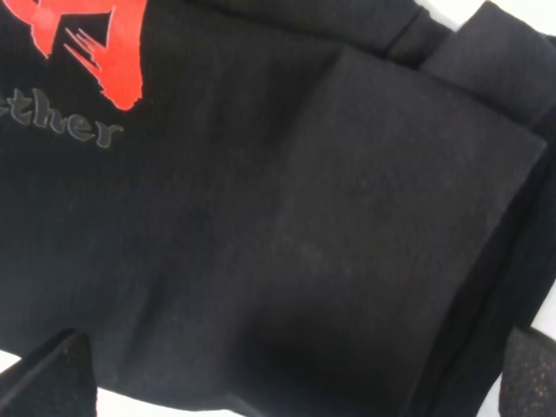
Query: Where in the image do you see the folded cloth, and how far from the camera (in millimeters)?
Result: (x=261, y=216), 163mm
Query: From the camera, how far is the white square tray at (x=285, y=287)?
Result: No white square tray visible.
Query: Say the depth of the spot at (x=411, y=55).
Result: 161mm.
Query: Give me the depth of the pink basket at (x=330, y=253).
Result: Can't see any pink basket.
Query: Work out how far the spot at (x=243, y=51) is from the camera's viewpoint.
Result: 157mm.
